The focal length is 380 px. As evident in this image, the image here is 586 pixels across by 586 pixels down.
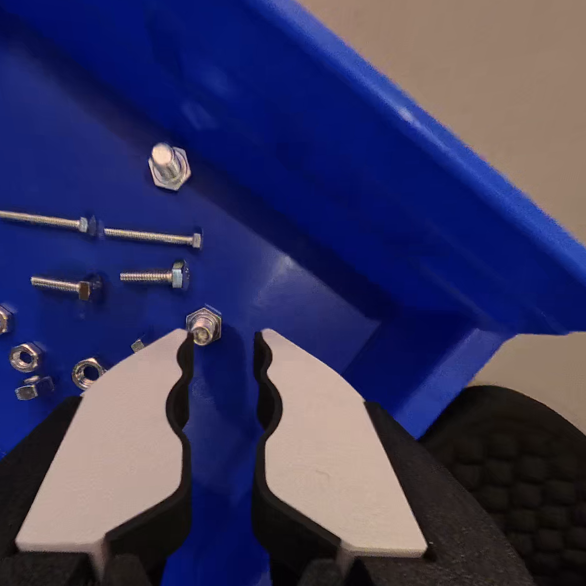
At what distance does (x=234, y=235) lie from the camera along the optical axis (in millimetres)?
184

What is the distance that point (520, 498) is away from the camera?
8.11 inches

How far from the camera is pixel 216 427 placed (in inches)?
7.49

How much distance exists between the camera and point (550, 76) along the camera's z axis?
20.5 centimetres

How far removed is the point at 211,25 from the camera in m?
0.10

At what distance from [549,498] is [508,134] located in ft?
0.58

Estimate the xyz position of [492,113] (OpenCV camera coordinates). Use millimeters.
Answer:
(82, -74, 202)

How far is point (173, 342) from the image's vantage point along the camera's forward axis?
0.11m

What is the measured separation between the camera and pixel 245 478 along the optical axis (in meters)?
0.20

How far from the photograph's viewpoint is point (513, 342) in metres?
0.21

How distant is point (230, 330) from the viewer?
7.36 inches

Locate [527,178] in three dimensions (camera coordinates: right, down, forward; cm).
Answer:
(10.1, -4.7, 20.8)

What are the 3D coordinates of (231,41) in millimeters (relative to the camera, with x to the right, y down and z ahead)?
(-16, -55, 97)
